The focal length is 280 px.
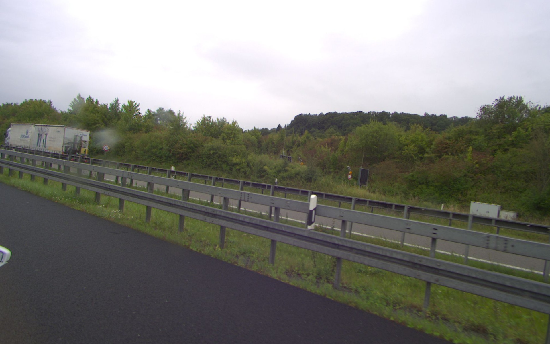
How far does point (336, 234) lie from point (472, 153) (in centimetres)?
3896

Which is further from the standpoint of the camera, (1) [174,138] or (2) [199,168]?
(1) [174,138]

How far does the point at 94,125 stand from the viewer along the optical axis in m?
51.5

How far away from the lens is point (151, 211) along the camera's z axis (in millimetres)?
7569

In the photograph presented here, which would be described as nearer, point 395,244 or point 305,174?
point 395,244

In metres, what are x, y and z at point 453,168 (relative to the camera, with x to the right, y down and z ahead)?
(23.00, -1.40, 36.78)

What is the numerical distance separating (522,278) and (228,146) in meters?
26.2

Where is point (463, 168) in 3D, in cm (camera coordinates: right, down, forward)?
(2241, -134, 3388)

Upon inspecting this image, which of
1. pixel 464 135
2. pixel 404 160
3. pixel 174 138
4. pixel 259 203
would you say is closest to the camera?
pixel 259 203

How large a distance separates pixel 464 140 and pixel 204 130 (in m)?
36.3

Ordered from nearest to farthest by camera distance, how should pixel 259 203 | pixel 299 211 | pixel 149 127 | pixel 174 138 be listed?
pixel 299 211 → pixel 259 203 → pixel 174 138 → pixel 149 127

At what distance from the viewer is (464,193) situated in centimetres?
3500

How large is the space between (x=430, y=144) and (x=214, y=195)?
49.4m

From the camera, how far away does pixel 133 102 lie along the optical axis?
59105 mm

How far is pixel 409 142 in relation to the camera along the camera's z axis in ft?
157

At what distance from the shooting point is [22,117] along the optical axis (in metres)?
68.8

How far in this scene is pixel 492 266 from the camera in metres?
6.08

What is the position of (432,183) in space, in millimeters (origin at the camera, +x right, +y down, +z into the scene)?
(20891, 443, 37815)

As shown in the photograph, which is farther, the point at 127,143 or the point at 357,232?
the point at 127,143

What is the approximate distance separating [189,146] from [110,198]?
22701 millimetres

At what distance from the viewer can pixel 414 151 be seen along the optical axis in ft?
153

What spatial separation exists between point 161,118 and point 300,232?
7204cm

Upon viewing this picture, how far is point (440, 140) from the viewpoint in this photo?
1702 inches
